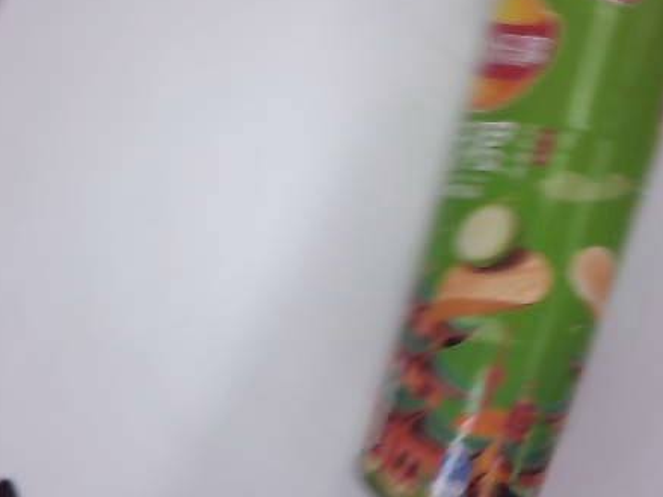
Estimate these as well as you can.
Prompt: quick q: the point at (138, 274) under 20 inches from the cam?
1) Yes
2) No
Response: 1

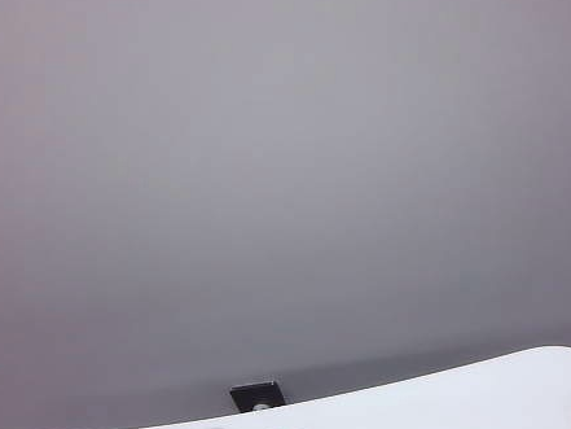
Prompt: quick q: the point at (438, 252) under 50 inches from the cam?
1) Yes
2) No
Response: 1

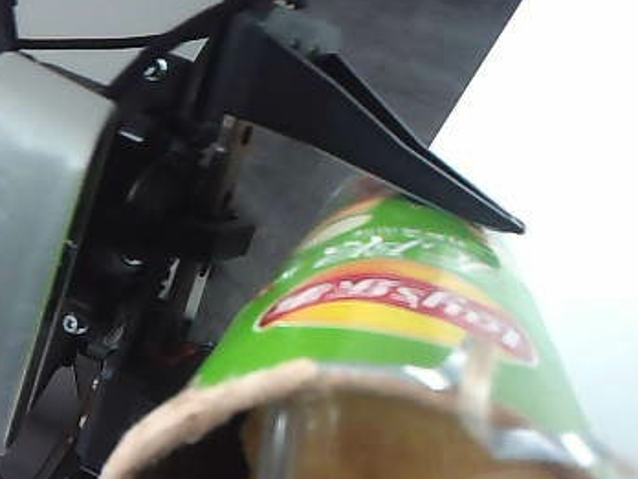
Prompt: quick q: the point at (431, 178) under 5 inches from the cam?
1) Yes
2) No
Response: 2

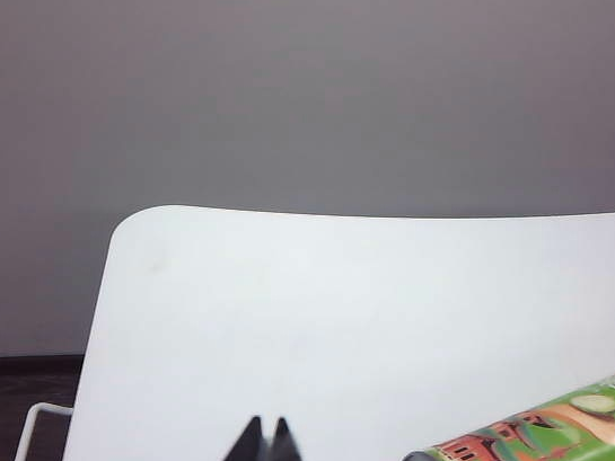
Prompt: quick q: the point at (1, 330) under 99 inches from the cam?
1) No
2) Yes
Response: 2

